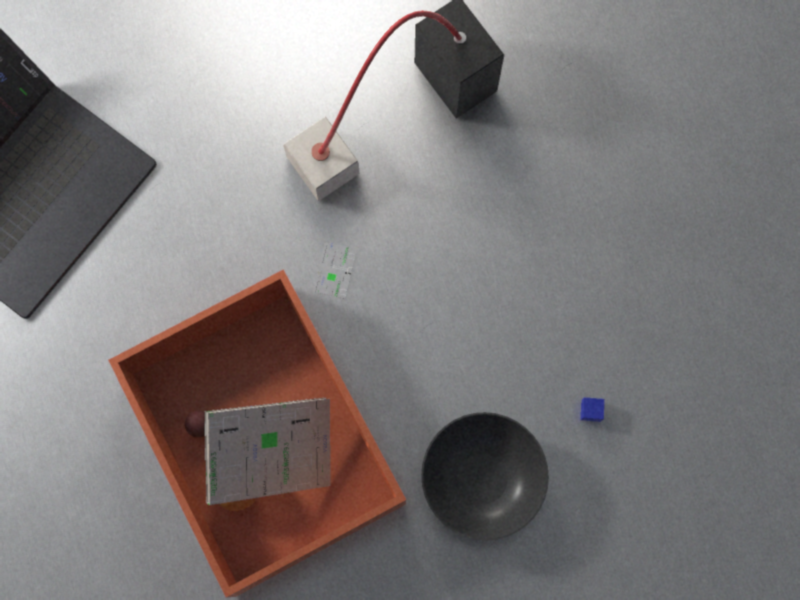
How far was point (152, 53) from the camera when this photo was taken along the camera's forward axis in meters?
2.223

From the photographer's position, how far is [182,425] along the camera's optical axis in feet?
6.840

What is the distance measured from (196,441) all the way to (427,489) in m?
0.377

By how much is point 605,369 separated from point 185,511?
700 mm

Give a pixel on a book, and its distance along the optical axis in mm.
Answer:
(267, 450), 1986 mm

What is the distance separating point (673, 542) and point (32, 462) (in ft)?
3.343

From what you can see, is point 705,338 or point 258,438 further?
point 705,338

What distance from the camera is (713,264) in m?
2.144

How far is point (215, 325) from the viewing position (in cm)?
207.9

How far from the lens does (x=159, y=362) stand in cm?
210.7

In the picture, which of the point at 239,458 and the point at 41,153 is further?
the point at 41,153

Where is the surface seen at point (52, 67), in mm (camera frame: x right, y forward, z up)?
(-589, 2218, 394)

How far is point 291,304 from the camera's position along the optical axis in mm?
2127

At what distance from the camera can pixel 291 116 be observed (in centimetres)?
219.9

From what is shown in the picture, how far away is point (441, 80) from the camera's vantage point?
2129mm

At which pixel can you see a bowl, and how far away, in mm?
(485,476), 2066 mm

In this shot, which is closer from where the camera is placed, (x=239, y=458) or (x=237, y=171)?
(x=239, y=458)

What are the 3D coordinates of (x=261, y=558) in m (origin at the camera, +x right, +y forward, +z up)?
(-0.216, 2.040, -0.403)

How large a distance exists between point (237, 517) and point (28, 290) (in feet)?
1.651
